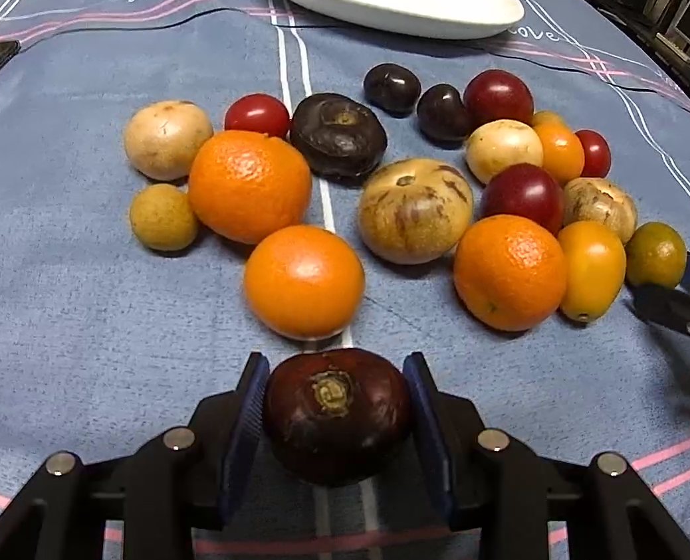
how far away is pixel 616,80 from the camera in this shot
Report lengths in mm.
309 mm.
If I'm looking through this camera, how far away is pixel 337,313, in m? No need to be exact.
0.12 m.
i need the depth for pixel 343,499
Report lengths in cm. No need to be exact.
11 cm.
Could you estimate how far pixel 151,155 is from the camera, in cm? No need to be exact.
15 cm.
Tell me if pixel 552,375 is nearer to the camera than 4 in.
No.
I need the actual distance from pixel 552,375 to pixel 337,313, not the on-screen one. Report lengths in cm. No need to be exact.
9 cm.
